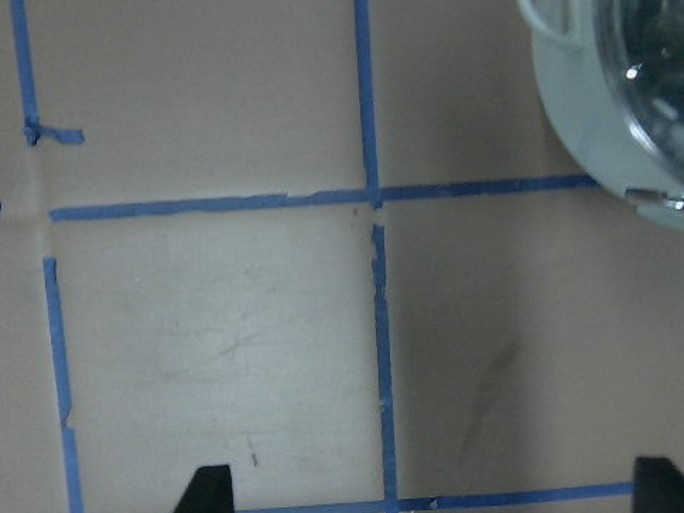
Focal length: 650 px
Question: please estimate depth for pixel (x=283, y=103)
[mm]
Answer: 467 mm from the camera.

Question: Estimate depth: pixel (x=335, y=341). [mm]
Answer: I'd estimate 492 mm.

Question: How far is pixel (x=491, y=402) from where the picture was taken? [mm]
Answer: Its depth is about 494 mm.

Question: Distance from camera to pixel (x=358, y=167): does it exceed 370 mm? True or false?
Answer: true

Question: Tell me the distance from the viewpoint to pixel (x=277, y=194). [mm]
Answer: I'd say 477 mm.

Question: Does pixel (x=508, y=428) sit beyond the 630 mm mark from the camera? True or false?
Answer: false

